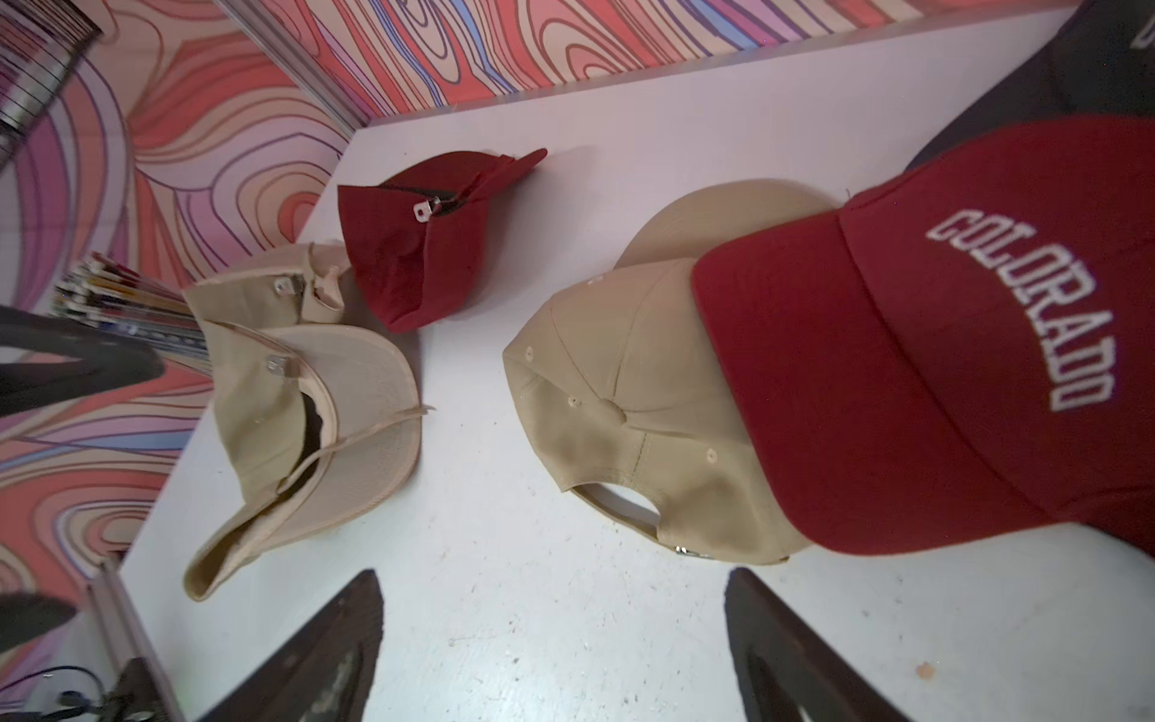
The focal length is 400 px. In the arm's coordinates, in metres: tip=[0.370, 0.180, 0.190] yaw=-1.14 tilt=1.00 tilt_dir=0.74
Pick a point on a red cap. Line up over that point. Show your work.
Red cap: at (932, 327)
Spot straight below the gripper: (686, 585)
Error right in the image ≈ 0.123 m
Error up in the image ≈ 0.088 m
Image right, in the arm's axes = (cos(yaw), sin(yaw)) = (cos(-1.14), sin(-1.14)) = (0.418, -0.909)
Image up, in the arm's axes = (-sin(yaw), cos(yaw)) = (0.909, 0.418)
Move = error right * image right + error up * image up = 0.123 * (0.418, -0.909) + 0.088 * (0.909, 0.418) = (0.131, -0.075) m
Target = tip + move = (0.370, 0.180) + (0.131, -0.075) = (0.501, 0.105) m
Length of the move = sqrt(0.131^2 + (-0.075)^2) = 0.151 m
Lined up to begin with (within 0.02 m)? 0.151 >= 0.02, so no
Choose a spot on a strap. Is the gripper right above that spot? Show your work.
Strap: at (415, 412)
Spot straight below the gripper: (686, 585)
Error right in the image ≈ -0.231 m
Error up in the image ≈ 0.132 m
Image right, in the arm's axes = (cos(yaw), sin(yaw)) = (cos(-1.14), sin(-1.14)) = (0.418, -0.909)
Image up, in the arm's axes = (-sin(yaw), cos(yaw)) = (0.909, 0.418)
Move = error right * image right + error up * image up = -0.231 * (0.418, -0.909) + 0.132 * (0.909, 0.418) = (0.023, 0.265) m
Target = tip + move = (0.370, 0.180) + (0.023, 0.265) = (0.393, 0.445) m
Length of the move = sqrt(0.023^2 + 0.265^2) = 0.266 m
Lined up (within 0.02 m)? 0.266 >= 0.02, so no
